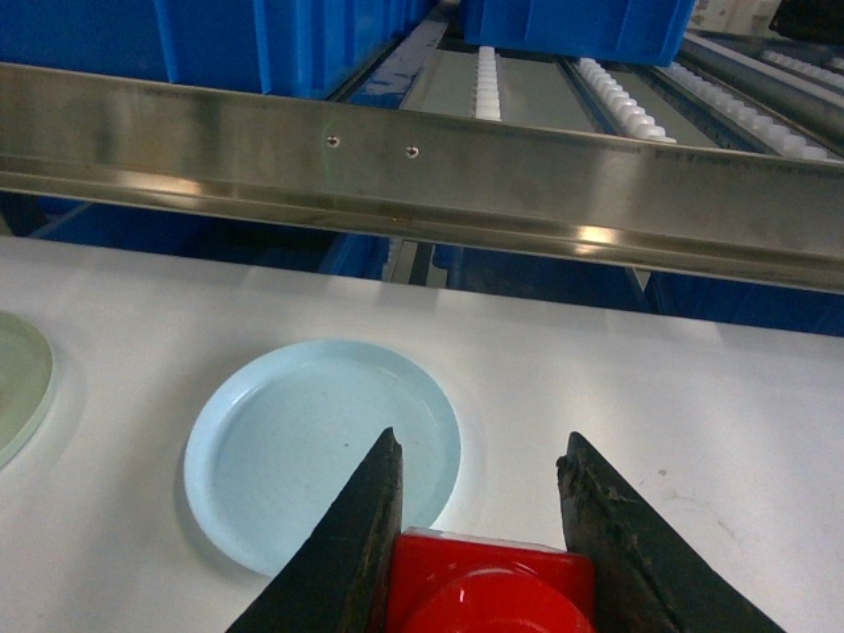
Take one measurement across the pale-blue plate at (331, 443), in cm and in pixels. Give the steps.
Real span ≈ 18.3 cm
Edges: (186, 490), (451, 406)
Apparent span = √((451 − 186)² + (490 − 406)²) = 278 px
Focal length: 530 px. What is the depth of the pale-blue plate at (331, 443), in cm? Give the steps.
Distance = focal length × real span ÷ apparent span = 530 × 18.3 ÷ 278 = 34.9 cm
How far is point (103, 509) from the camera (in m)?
0.332
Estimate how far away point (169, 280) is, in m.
0.483
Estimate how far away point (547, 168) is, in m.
0.374
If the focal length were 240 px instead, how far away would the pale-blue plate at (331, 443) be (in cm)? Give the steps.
Distance = focal length × real span ÷ apparent span = 240 × 18.3 ÷ 278 = 15.8 cm
